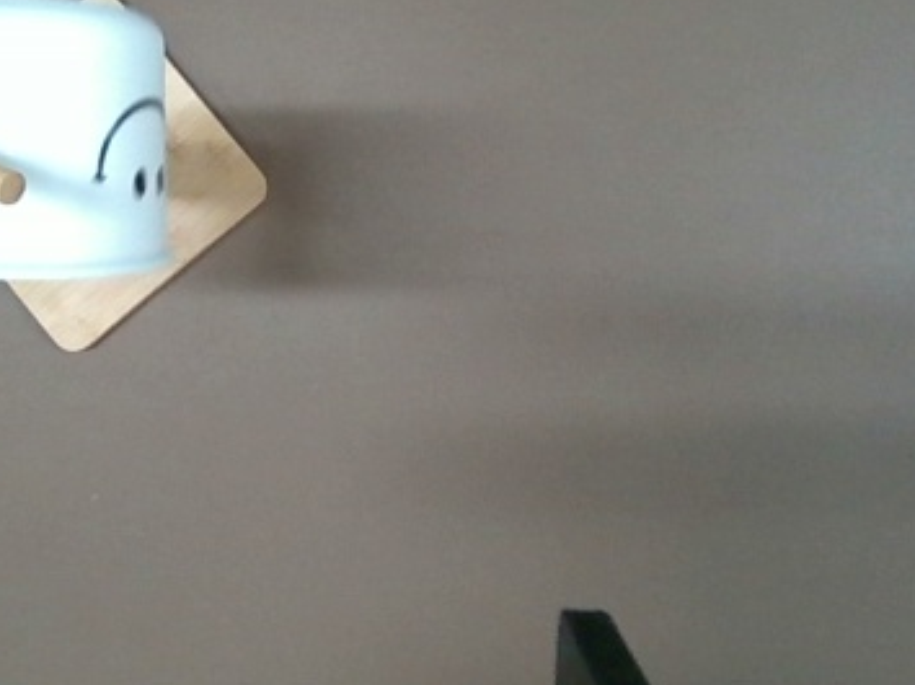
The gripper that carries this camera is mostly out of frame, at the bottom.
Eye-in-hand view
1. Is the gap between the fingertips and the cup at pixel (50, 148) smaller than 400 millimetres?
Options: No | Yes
Yes
